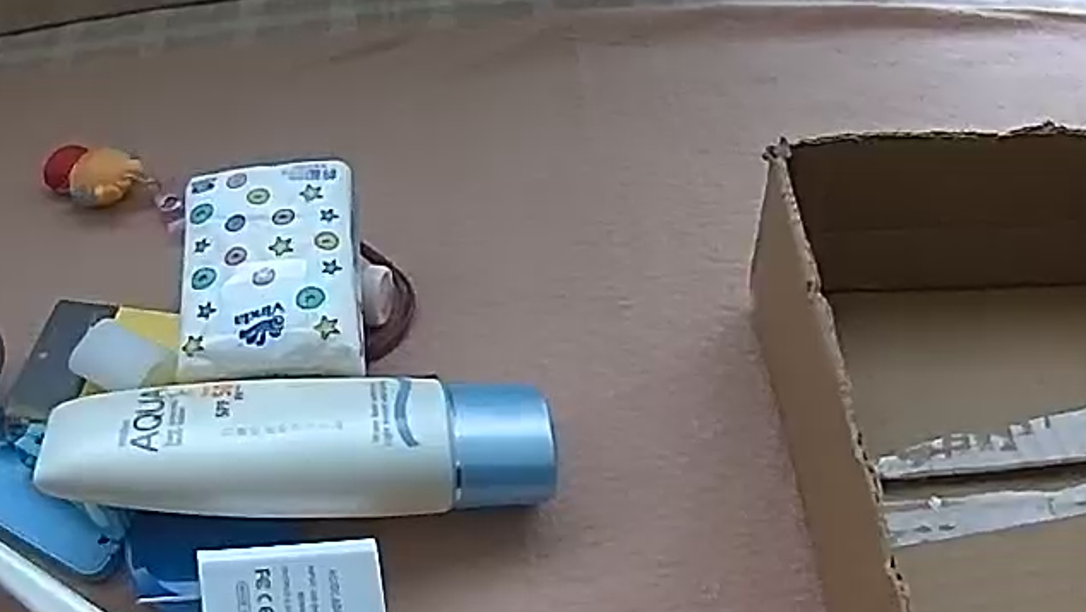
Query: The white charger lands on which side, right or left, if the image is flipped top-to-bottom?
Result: Left.
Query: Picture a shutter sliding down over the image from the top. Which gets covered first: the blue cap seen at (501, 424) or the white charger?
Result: The blue cap.
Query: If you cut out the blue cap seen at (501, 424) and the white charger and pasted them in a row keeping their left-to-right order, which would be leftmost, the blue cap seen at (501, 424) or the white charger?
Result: The white charger.
